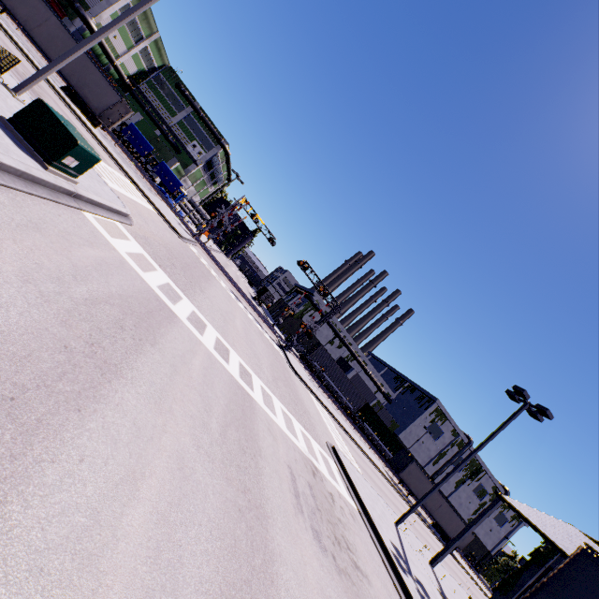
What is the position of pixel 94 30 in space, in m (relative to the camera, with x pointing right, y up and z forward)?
(-25.68, 33.64, 37.44)

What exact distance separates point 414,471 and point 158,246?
3870cm

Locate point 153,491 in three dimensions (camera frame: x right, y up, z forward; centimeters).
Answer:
(-181, -239, 373)

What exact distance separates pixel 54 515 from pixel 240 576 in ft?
8.65

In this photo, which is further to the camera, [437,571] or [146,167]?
[146,167]

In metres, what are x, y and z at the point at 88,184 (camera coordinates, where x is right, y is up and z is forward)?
(-7.29, 3.96, 10.34)

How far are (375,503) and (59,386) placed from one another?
53.6ft

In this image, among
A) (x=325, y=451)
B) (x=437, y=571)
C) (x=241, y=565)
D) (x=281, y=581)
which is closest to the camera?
(x=241, y=565)

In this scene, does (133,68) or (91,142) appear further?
(133,68)

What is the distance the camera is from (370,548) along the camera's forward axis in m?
9.87

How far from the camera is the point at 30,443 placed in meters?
2.85

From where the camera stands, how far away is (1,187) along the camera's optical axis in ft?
18.8

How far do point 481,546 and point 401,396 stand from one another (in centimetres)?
3840

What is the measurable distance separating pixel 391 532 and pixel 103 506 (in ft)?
48.3

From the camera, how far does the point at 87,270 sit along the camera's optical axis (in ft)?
21.0

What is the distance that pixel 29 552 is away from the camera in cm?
228

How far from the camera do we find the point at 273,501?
6.33 meters

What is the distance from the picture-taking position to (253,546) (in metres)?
4.67

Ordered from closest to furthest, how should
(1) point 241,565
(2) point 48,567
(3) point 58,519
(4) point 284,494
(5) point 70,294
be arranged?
1. (2) point 48,567
2. (3) point 58,519
3. (1) point 241,565
4. (5) point 70,294
5. (4) point 284,494

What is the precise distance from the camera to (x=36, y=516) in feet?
8.12

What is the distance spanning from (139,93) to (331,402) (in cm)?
6142

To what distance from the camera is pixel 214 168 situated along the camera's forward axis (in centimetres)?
6450

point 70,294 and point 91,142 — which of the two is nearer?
point 70,294
